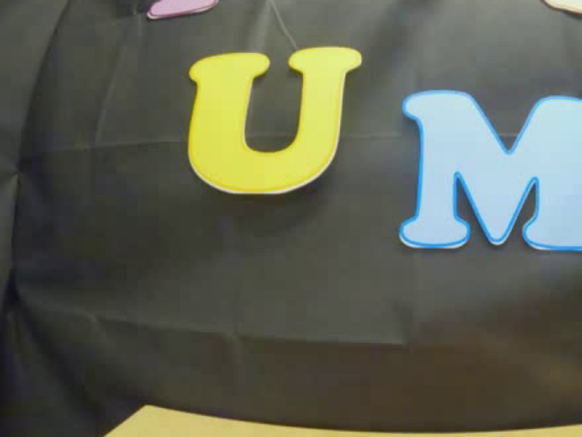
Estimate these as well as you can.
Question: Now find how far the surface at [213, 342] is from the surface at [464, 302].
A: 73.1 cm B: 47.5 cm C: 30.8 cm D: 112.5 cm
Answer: B

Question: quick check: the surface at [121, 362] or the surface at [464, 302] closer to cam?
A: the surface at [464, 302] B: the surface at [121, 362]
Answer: A

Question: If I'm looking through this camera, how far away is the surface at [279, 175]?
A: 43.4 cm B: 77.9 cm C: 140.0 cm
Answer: B

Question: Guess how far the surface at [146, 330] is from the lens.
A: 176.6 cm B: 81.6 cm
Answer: B

